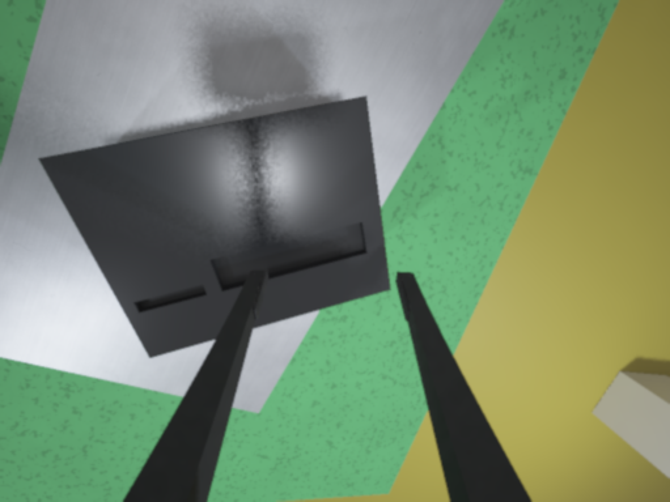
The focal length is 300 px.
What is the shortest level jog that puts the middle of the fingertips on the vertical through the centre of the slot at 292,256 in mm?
19 millimetres
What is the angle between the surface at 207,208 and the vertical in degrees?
90°
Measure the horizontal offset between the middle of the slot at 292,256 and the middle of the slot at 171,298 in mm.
71 millimetres
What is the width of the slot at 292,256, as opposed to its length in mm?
20 millimetres
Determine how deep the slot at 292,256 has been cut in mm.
7 millimetres
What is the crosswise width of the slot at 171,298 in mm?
7 millimetres
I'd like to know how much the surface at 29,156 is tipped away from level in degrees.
0°
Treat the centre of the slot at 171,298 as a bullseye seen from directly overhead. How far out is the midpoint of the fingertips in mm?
88 millimetres
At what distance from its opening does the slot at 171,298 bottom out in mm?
5 millimetres
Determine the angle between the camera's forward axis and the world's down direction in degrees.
25°
